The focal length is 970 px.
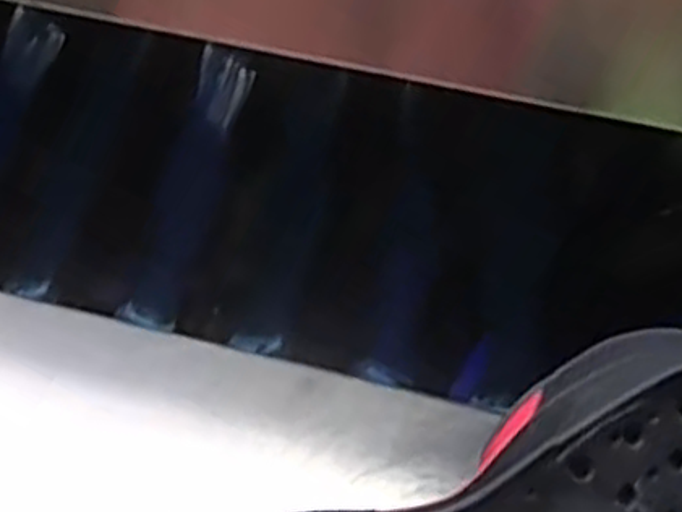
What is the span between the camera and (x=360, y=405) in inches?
27.87

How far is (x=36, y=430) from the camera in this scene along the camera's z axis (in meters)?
0.664

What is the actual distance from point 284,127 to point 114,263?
215mm

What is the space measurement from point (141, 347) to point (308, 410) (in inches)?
5.04

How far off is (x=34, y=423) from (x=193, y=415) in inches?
4.46

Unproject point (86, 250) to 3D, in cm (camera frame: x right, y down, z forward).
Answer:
(-21.6, -0.4, 79.3)

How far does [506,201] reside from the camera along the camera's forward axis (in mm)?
819

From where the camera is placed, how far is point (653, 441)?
1.402ft

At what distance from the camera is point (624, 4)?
632mm

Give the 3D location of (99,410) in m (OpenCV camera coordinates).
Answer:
(-0.174, 0.111, 0.677)

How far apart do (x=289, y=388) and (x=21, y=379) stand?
7.64 inches

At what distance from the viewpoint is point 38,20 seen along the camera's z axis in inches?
36.71

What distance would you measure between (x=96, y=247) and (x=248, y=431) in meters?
0.217

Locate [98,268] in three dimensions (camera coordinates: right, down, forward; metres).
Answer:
(-0.203, 0.011, 0.781)

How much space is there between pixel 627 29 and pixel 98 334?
409 mm

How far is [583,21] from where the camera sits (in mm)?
634

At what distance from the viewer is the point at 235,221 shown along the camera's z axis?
89.8cm

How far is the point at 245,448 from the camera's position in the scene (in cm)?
67.7
